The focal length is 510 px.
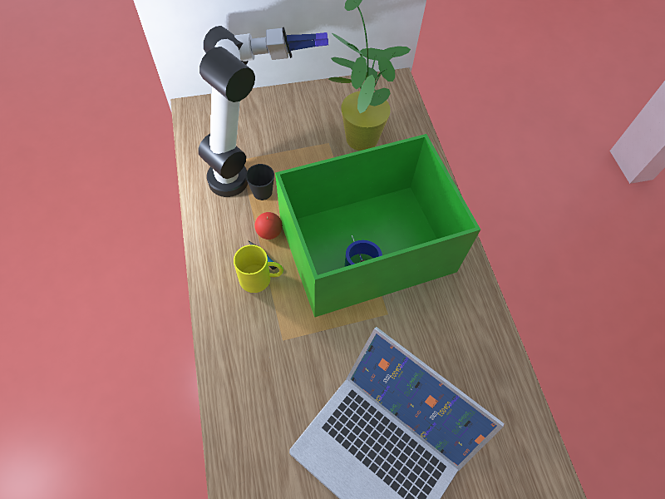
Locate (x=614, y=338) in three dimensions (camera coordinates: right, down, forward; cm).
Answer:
(119.1, 37.7, 215.1)

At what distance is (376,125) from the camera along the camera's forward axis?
143.1 centimetres

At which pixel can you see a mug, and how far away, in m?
(253, 264), 1.338 m

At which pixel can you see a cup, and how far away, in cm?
[260, 179], 145.2 cm

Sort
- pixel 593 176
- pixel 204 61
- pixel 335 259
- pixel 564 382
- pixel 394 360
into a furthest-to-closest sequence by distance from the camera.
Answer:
pixel 593 176
pixel 564 382
pixel 335 259
pixel 204 61
pixel 394 360

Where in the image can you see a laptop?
(393, 429)

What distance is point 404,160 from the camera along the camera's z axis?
1355 millimetres

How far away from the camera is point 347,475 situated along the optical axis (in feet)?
3.604

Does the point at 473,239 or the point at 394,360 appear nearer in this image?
the point at 394,360

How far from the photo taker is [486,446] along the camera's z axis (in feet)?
3.768

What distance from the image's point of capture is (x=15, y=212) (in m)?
2.351

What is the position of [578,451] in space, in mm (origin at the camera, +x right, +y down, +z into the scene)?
(929, 763, 1929)

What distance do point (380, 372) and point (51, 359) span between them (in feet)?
5.029

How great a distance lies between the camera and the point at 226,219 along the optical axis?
4.640 feet

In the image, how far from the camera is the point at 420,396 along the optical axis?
1.084 meters

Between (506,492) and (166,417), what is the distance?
1313 mm

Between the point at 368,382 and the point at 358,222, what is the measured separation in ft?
1.504

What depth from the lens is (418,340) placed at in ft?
4.144

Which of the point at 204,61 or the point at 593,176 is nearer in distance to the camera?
the point at 204,61

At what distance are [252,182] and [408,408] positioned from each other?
2.423 feet
